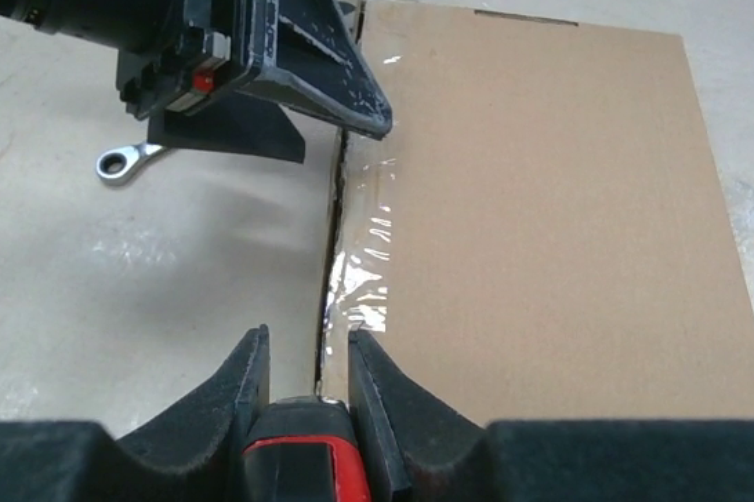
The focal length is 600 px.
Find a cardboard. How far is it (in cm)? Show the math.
Pixel: (533, 229)
Endpoints: (341, 201), (735, 245)
Size in pixels = √((735 − 341)² + (245 − 201)²) = 396 px
Actual size ≈ 18.0 cm
Depth = focal length × actual size ÷ size in pixels = 600 × 18.0 ÷ 396 = 27.3 cm
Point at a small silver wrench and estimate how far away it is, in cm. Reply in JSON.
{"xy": [123, 160], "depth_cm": 35.9}
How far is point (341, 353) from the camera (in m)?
0.23
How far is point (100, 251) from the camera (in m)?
0.33
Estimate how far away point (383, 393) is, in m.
0.10
